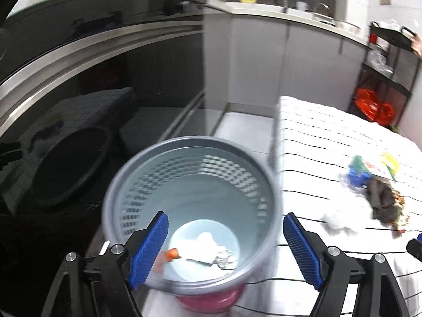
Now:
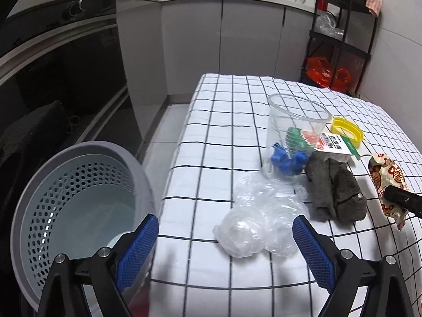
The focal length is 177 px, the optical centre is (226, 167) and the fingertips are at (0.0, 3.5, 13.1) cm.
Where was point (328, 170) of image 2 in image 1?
[378, 187]
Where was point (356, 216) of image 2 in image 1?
[393, 216]
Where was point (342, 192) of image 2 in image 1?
[385, 201]
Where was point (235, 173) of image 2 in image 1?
[325, 181]
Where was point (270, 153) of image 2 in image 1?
[346, 171]
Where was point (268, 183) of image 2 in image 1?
[345, 190]
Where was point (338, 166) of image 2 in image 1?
[384, 185]
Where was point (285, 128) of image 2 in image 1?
[352, 155]
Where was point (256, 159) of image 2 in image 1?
[335, 173]
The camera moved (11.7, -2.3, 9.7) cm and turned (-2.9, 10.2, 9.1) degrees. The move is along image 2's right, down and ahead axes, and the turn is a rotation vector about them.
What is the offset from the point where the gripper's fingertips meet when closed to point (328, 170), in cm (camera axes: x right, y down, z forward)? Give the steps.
Match in image 1: (378, 187)
Lens distortion: too large to triangulate
Depth by eye ~ 18.6 cm
Right of the camera ~ 12.2 cm
Down from the camera ~ 0.3 cm
From the fingertips = (right, down, depth) - fingertips = (12.2, 0.3, 18.6) - (0.0, 3.5, 13.1) = (12.2, -3.2, 5.5) cm
Would the fingertips close on that exact spot? no
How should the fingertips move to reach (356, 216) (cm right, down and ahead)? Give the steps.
Match in image 1: (393, 216)
Lens distortion: large, but it has little effect on this depth
With the camera's turn undone = (393, 216) rotated by (2.9, -10.2, -9.1) degrees = (345, 180)
Disparity in y = 180 - 216 = -36 px
Pixels from centre = 180 - 167 = 13 px
Depth = (focal length * move down - pixels from centre * move ahead) / disparity = (177 * (-2.3) - 13 * 9.7) / (-36) = (-407.1 - 126.1) / (-36) = -533.2 / (-36) = 14.8 cm
Right of the camera ~ 14.1 cm
Down from the camera ~ 5.3 cm
From the fingertips = (right, down, depth) - fingertips = (14.1, 5.3, 14.8) - (0.0, 3.5, 13.1) = (14.1, 1.8, 1.7) cm
Would the fingertips close on that exact spot? no
